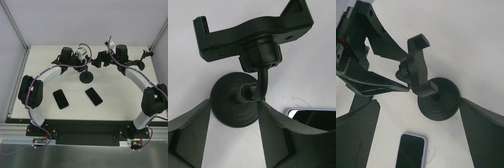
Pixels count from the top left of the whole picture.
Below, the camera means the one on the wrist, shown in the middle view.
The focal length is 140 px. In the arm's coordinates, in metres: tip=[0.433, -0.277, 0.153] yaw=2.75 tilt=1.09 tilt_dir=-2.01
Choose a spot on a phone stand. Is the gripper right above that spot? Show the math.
Phone stand: at (227, 114)
Spot straight below the gripper: (228, 107)
Gap right in the picture ≈ -0.002 m
Gap up in the picture ≈ -0.013 m
Picture right, in the arm's axes = (cos(yaw), sin(yaw)) = (cos(2.75), sin(2.75)) = (-0.924, 0.382)
Picture up, in the arm's axes = (-sin(yaw), cos(yaw)) = (-0.382, -0.924)
Move = gap right · picture right + gap up · picture up = -0.002 · (-0.924, 0.382) + (-0.013) · (-0.382, -0.924) = (0.007, 0.011) m
Target = tip + move = (0.433, -0.277) + (0.007, 0.011) = (0.440, -0.266) m
Length of the move = √(0.007² + 0.011²) = 0.013 m
Lined up (within 0.02 m)? 0.013 < 0.02, so yes
